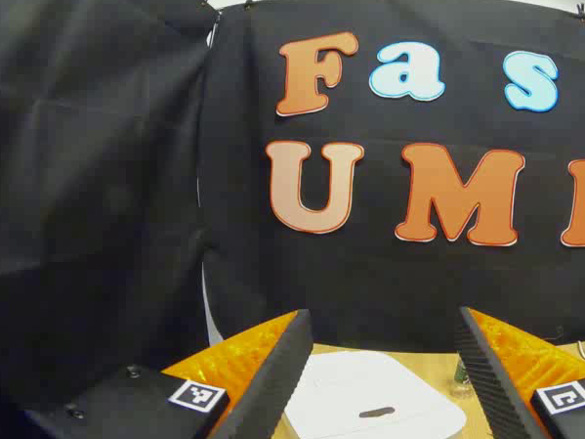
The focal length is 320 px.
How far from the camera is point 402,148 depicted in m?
0.813

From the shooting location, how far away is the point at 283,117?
3.131 feet

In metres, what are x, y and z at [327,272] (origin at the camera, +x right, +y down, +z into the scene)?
(0.102, 0.185, 0.951)

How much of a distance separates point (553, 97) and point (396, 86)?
500 mm

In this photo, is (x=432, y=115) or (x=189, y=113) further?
(x=189, y=113)

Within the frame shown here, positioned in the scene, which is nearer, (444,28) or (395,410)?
(395,410)

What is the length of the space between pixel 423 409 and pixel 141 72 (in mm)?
1098

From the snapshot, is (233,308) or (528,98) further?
(233,308)

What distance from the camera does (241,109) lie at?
1.009m

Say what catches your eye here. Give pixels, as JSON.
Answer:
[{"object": "closed rice cooker", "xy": [375, 428]}]

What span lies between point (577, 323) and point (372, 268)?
73.1 cm

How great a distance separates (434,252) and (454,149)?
341 mm

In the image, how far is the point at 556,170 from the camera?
64.4cm

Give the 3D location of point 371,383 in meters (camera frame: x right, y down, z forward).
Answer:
(0.098, 0.287, 0.407)

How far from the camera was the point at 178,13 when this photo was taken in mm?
821

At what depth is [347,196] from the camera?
0.896m

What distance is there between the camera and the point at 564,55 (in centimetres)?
57.6

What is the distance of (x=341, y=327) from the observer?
0.958m
